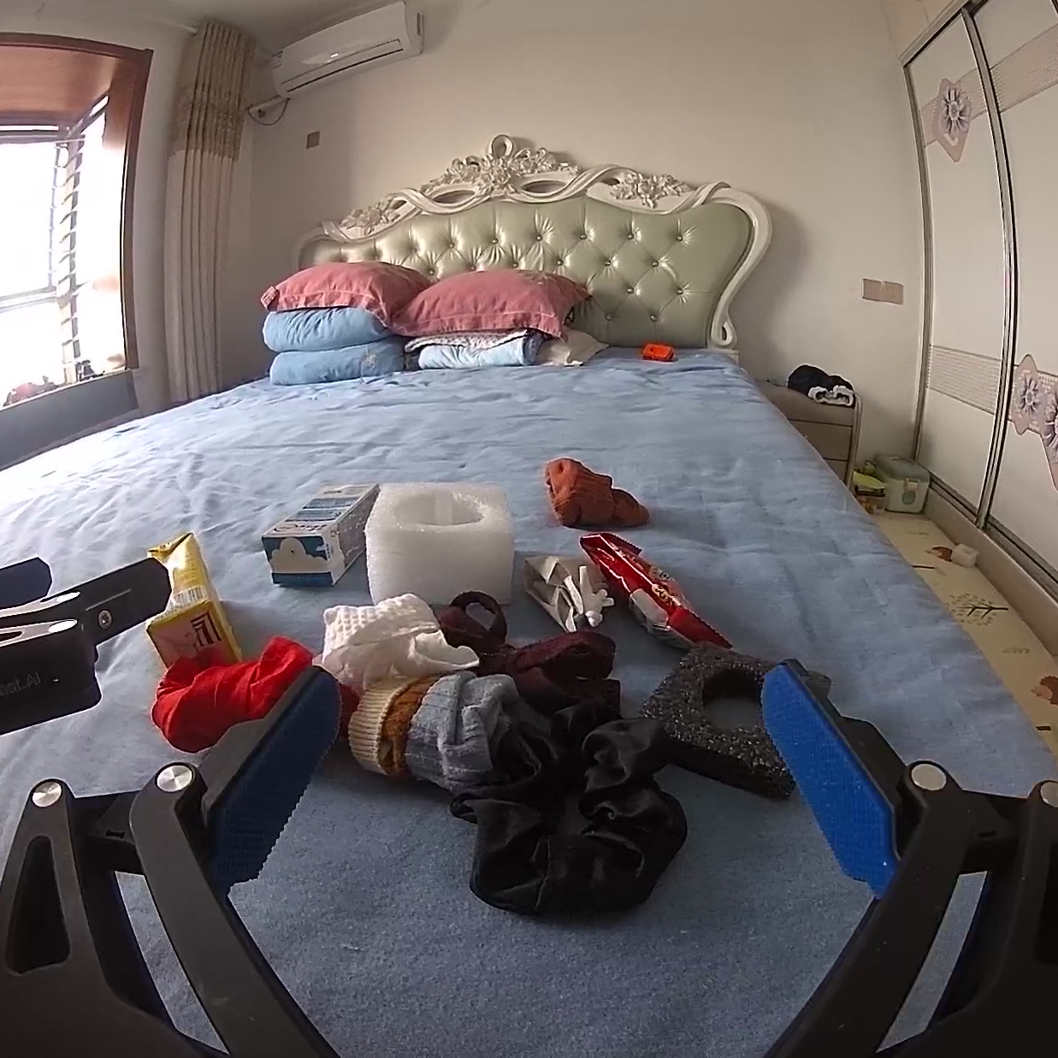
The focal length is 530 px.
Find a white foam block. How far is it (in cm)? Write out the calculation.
Position in the image: (440, 542)
Edge pixels: (366, 544), (513, 544)
Size in pixels = 513 − 366 = 147 px
True size ≈ 8.1 cm
Depth = focal length × true size ÷ size in pixels = 530 × 8.1 ÷ 147 = 29.2 cm
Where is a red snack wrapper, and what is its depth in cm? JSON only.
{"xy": [648, 588], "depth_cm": 26.8}
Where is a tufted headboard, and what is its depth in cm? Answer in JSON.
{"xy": [663, 252], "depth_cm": 180.0}
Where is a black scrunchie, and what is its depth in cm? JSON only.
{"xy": [525, 866], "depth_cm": 13.0}
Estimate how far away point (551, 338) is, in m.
1.661
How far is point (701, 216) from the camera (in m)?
1.716
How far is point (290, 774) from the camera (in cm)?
7.9
